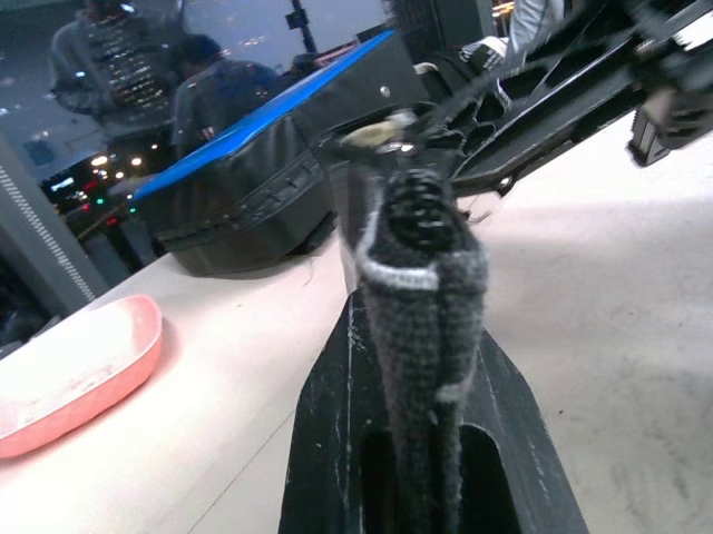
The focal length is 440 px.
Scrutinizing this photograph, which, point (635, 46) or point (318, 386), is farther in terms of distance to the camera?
point (635, 46)

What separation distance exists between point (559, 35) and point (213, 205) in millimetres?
336

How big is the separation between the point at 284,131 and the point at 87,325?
24.4cm

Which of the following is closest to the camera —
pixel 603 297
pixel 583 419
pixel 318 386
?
pixel 318 386

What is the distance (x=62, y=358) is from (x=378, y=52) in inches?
17.56

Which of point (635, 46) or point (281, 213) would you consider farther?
point (281, 213)

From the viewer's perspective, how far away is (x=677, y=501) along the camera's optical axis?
137mm

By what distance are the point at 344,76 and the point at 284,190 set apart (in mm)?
157

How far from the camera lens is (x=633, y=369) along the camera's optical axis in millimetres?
187

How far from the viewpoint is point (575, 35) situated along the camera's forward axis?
0.102 m

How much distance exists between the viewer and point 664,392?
0.173 metres

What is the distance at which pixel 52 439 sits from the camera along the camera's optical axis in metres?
0.299

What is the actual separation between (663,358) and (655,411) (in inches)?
1.18

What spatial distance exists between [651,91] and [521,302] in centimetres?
16.6

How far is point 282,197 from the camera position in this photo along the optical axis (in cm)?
39.1

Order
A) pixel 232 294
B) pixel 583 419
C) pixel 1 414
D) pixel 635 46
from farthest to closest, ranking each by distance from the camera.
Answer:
pixel 232 294 → pixel 1 414 → pixel 583 419 → pixel 635 46

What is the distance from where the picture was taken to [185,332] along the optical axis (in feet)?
1.261

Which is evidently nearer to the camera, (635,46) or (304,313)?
(635,46)

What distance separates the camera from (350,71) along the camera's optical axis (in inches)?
18.31

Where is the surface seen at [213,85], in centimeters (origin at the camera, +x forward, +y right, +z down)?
(100.8, -33.2, -42.6)

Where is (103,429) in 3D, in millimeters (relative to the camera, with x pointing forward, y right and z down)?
(298, -174, 110)

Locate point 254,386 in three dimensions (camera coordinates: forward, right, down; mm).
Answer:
(282, -66, 76)

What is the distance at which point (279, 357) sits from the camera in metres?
0.302
